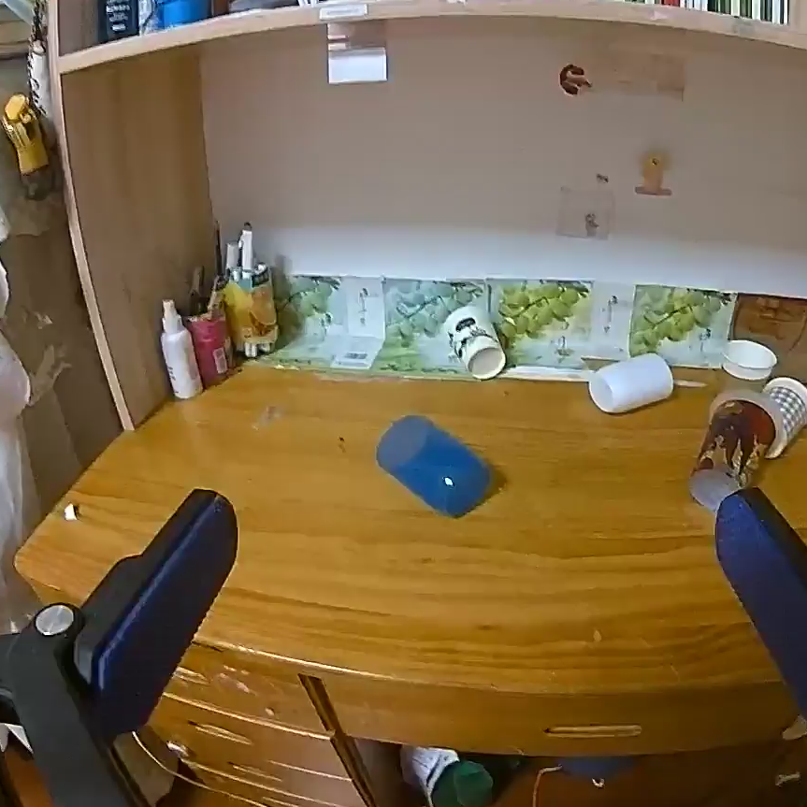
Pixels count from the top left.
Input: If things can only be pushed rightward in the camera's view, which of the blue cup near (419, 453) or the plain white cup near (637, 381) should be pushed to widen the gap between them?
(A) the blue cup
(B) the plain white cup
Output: (B) the plain white cup
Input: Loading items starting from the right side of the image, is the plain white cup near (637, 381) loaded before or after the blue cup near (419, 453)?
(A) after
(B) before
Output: (B) before
